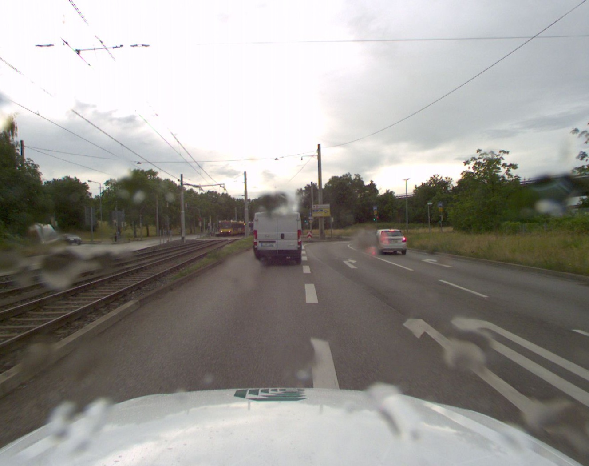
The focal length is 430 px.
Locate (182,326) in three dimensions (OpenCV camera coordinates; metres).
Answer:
(-1.80, 1.47, 6.75)

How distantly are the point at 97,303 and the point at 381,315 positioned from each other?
5.85 metres

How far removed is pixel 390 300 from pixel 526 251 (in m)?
11.5

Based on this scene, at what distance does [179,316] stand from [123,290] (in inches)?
157

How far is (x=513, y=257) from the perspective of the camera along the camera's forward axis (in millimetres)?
17372

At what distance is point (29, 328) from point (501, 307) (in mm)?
8532

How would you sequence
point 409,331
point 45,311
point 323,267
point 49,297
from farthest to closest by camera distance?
point 323,267 → point 49,297 → point 45,311 → point 409,331

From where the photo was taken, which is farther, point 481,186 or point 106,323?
point 481,186

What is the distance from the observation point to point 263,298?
931 cm

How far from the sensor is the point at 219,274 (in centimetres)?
1447

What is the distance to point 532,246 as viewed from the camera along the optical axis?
19008mm

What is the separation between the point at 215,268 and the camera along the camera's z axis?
54.6 feet

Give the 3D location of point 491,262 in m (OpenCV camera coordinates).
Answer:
(7.80, 1.15, 17.91)

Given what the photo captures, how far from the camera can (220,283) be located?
12.1 metres

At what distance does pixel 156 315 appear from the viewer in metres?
7.51

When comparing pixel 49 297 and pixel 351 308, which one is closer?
pixel 351 308

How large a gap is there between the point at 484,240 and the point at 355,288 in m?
14.3

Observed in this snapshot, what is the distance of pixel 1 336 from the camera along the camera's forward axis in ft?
22.0

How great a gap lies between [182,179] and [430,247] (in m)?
37.9

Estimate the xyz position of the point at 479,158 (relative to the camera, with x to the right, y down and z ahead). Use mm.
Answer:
(10955, -4380, 26569)

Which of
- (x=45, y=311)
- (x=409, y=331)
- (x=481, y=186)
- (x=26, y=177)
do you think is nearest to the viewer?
(x=409, y=331)

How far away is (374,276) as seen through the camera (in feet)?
45.0

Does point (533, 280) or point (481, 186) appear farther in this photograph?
point (481, 186)
